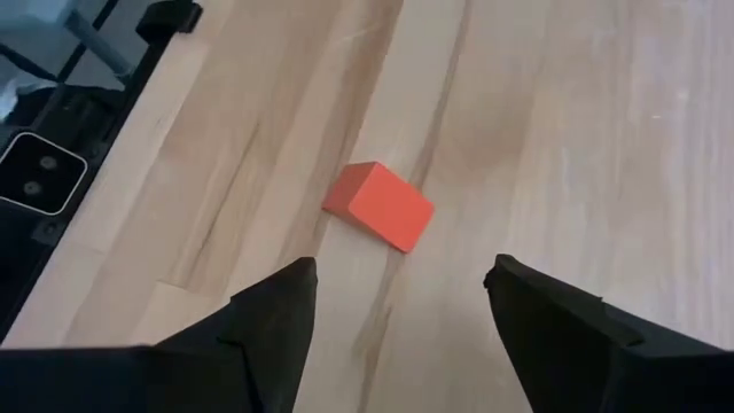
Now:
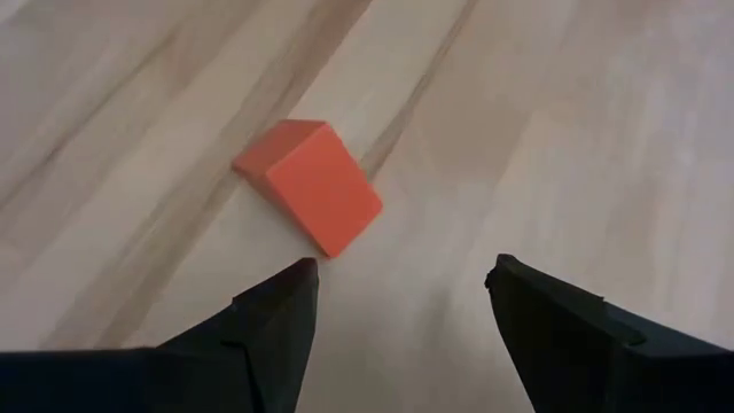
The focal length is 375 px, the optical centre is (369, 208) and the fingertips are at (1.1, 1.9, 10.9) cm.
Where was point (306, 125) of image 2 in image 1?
[364, 166]
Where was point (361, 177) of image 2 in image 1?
[414, 191]
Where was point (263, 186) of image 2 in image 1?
[347, 217]
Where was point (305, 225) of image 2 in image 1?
[383, 235]
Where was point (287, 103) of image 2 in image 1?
[346, 152]
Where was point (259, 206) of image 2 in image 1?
[348, 231]
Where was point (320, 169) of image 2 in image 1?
[382, 195]
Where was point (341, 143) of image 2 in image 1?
[391, 173]
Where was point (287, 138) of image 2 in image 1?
[353, 178]
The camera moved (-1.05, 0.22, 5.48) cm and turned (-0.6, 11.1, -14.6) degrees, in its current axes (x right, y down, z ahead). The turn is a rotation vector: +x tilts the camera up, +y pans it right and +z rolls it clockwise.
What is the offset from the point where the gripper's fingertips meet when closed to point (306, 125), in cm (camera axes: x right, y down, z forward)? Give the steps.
Match in image 1: (364, 166)
Lens distortion: small
With the camera's turn undone = (364, 166) rotated by (0.6, -11.1, 14.6) degrees = (303, 152)
Disparity in y = 152 - 125 = 27 px
Pixels from centre = 152 - 208 = -56 px
Depth = (focal length * move down - pixels from centre * move ahead) / disparity = (375 * 0.22 - (-56) * 5.48) / 27 = (82.5 - (-306.88)) / 27 = 389.38 / 27 = 14.4 cm
Right of the camera = (x - centre x) * depth / focal length = (306 - 369) * 14.4 / 375 = -2.4 cm
Down from the camera = (y - centre y) * depth / focal length = (125 - 208) * 14.4 / 375 = -3.2 cm
Offset = (right, down, depth) - fingertips = (-2.4, -3.2, 14.4) - (1.1, 1.9, 10.9) = (-3.5, -5.1, 3.5) cm
Between the fingers? no
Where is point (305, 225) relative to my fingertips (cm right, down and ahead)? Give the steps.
Match in image 1: (383, 235)
Lens distortion: small
With the camera's turn undone = (383, 235) rotated by (0.6, -11.1, 14.6) degrees = (304, 225)
Disparity in x = 304 - 305 = -1 px, too small to triangulate
Depth ≈ 13.2 cm
Right of the camera = (x - centre x) * depth / focal length = (305 - 369) * 13.2 / 375 = -2.3 cm
Down from the camera = (y - centre y) * depth / focal length = (225 - 208) * 13.2 / 375 = 0.6 cm
Offset = (right, down, depth) - fingertips = (-2.3, 0.6, 13.2) - (1.1, 1.9, 10.9) = (-3.4, -1.3, 2.3) cm
Between the fingers? no
